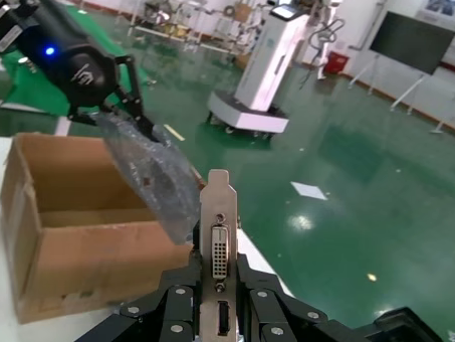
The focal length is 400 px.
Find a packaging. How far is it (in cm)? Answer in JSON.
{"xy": [86, 246], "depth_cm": 51.5}
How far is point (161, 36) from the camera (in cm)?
606.5
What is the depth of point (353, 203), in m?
3.160
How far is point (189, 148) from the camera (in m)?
3.016
